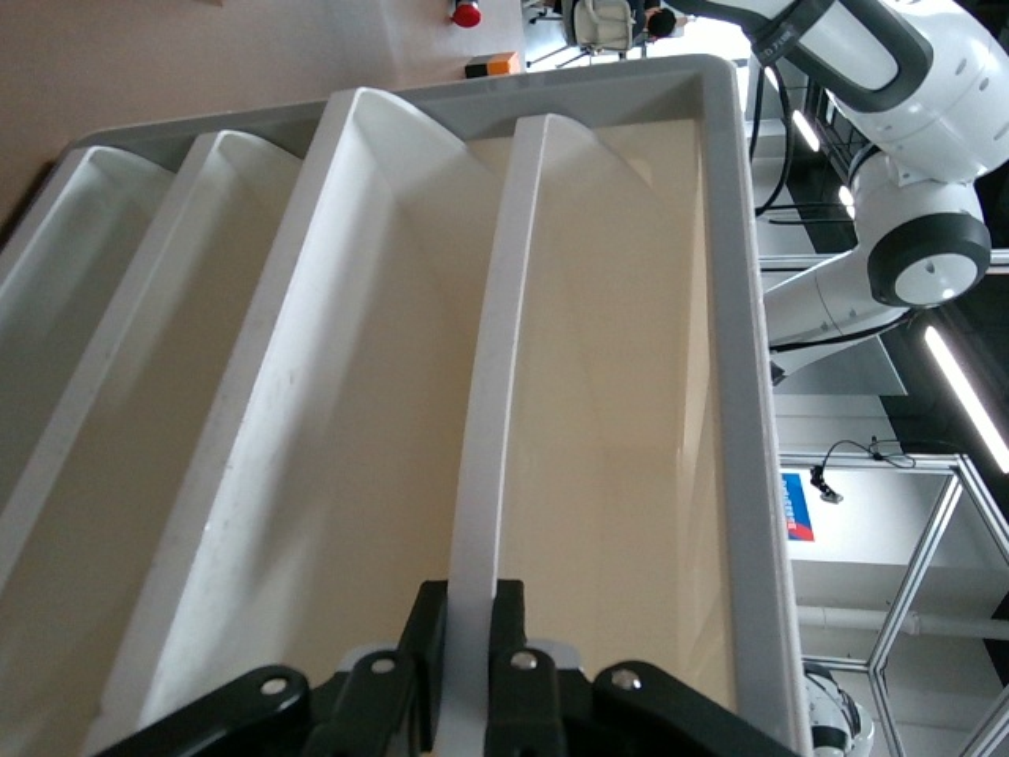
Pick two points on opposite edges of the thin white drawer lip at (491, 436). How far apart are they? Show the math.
Physical span ≈ 1.2 cm
Opposite edges: (464, 433), (508, 438)
Span in pixels = √((508 − 464)² + (438 − 433)²) = 44 px
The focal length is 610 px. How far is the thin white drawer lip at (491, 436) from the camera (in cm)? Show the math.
Depth = focal length × physical span ÷ span in pixels = 610 × 1.2 ÷ 44 = 16.6 cm
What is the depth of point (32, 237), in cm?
24.7
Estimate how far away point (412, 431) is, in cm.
25.4
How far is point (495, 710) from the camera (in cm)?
9.8
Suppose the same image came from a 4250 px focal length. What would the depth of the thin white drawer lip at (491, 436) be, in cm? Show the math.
Depth = focal length × physical span ÷ span in pixels = 4250 × 1.2 ÷ 44 = 115.9 cm
